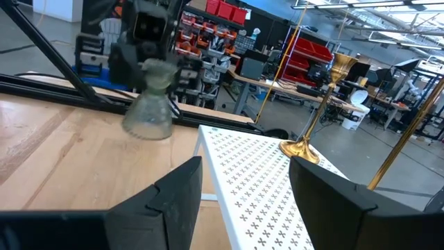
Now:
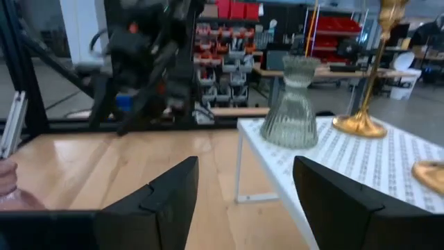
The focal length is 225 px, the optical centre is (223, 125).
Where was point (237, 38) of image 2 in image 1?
[219, 37]
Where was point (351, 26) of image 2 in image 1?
[323, 54]
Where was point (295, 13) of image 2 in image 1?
[279, 27]
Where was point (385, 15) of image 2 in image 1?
[335, 69]
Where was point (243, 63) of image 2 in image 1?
[220, 63]
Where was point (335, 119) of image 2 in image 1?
[282, 142]
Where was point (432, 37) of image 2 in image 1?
[384, 82]
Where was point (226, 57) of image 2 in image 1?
[204, 52]
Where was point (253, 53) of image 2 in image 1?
[231, 55]
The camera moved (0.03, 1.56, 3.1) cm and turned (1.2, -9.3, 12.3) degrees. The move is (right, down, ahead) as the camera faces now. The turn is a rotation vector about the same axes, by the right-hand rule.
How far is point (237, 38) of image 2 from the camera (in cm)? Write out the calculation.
Match in image 1: (219, 37)
Lens distortion: small
With the camera's turn undone = (219, 37) rotated by (-1.2, 9.3, -12.3) degrees = (237, 41)
Shift in y = 41 − 38 = 3 px, too small to triangulate
Depth ≈ 212.0 cm
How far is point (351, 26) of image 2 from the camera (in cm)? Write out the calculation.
Match in image 1: (323, 54)
Lens distortion: small
With the camera's turn undone = (323, 54) rotated by (-1.2, 9.3, -12.3) degrees = (350, 28)
Shift in y = 28 − 26 = 2 px, too small to triangulate
Depth ≈ 421.6 cm
